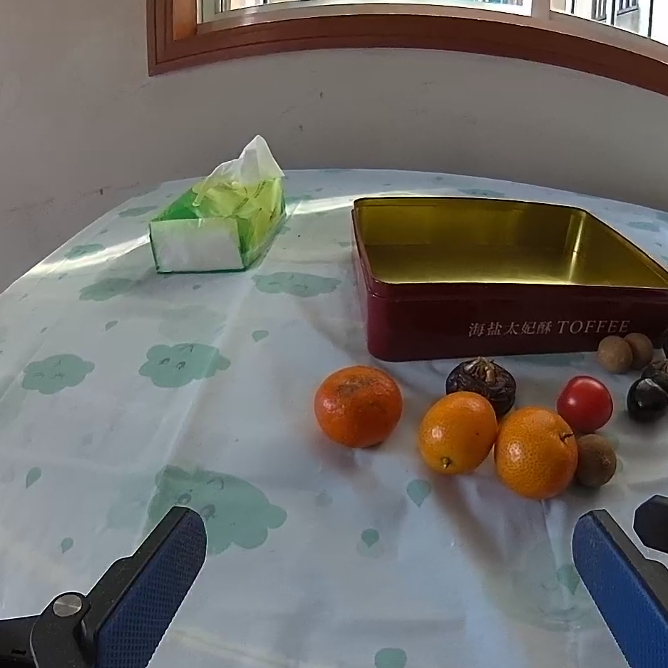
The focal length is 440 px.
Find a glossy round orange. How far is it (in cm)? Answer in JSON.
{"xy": [356, 400], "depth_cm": 20.0}
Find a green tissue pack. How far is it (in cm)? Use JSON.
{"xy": [222, 223], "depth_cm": 33.6}
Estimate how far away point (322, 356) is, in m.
0.269
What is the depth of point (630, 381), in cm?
26.1
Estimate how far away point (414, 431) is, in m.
0.224
